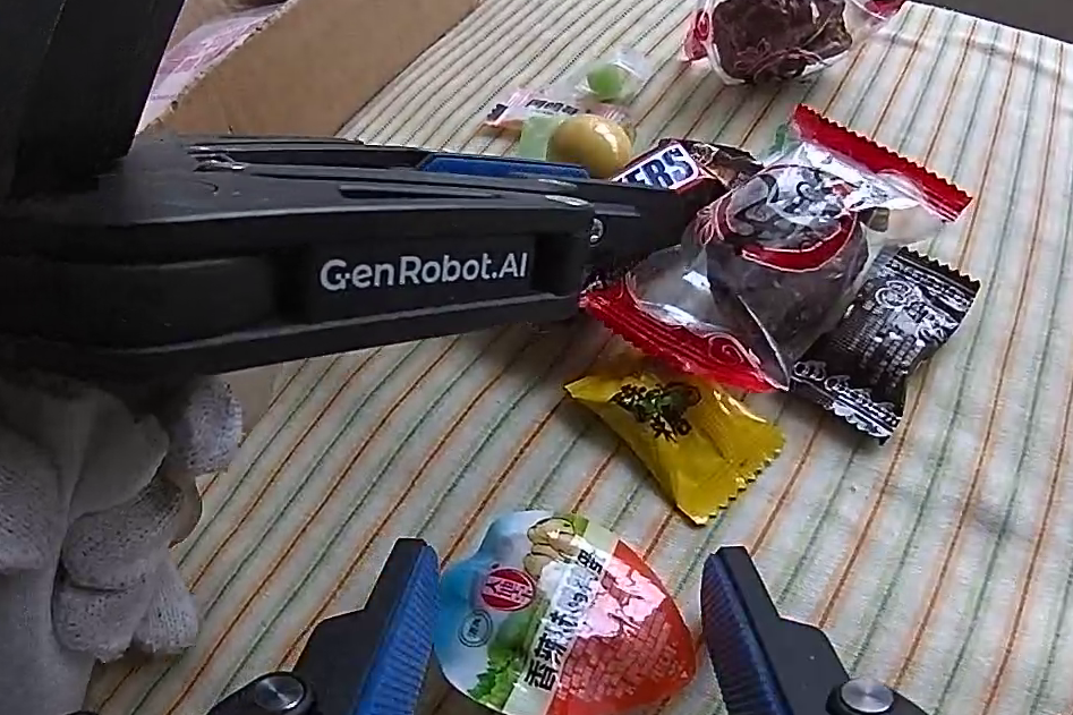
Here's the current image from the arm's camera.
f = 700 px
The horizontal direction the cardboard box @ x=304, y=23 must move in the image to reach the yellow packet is right.
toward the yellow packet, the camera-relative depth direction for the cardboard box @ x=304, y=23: closer
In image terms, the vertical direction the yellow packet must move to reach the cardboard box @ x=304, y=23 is up.
